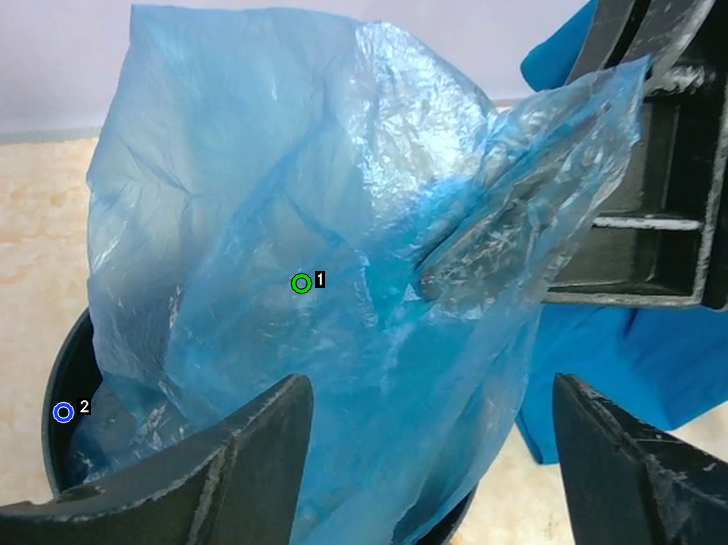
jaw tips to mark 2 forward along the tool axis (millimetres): 48
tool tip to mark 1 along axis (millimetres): 26
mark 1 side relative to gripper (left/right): left
